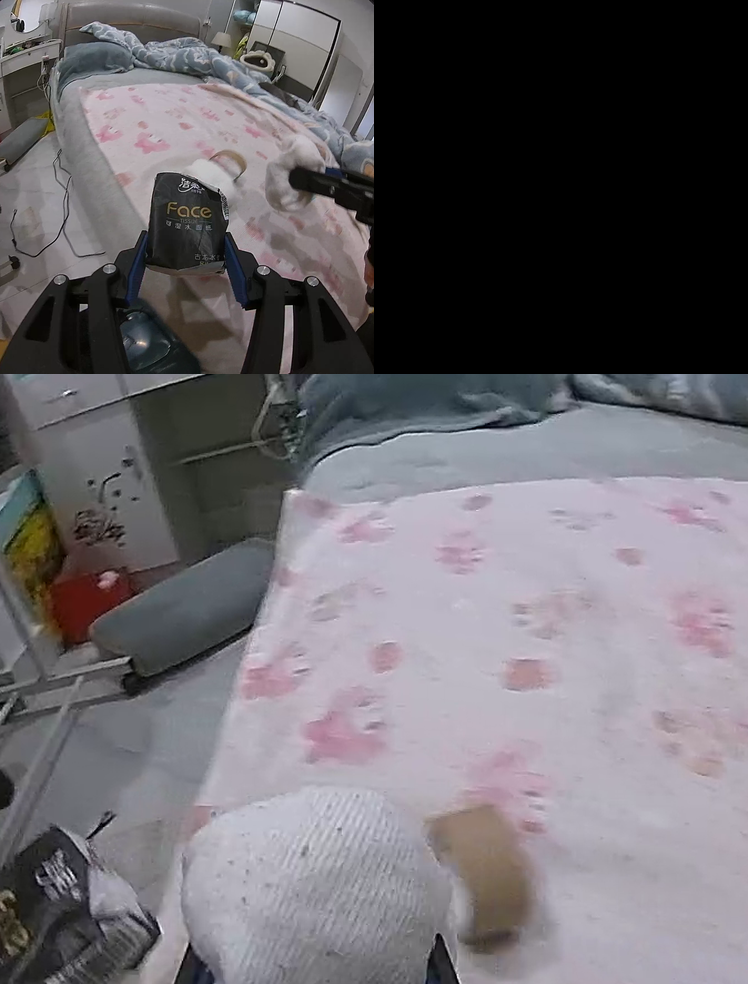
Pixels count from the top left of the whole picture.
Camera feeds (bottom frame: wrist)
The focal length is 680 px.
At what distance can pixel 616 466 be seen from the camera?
651 mm

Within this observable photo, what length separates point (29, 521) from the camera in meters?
1.457

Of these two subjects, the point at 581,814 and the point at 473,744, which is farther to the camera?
the point at 473,744

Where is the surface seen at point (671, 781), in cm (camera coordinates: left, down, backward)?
(-12.8, 4.0, -27.1)

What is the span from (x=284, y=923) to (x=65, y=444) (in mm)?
1664

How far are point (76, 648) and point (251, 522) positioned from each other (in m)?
0.608

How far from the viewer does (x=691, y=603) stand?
1.282ft

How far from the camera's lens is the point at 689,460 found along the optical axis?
65.5 cm

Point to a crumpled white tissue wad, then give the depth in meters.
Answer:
(312,929), 0.092 meters

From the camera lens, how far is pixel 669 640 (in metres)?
0.360

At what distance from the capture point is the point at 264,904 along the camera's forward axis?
93mm

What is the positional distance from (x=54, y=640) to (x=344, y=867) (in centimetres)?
156.3

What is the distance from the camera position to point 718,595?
396 mm

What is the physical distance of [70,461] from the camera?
1.486 metres

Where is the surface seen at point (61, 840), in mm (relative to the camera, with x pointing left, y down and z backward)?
(95, 47, -188)

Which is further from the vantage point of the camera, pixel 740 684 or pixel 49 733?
pixel 49 733

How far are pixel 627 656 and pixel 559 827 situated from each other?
135 mm

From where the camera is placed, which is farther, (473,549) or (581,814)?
(473,549)
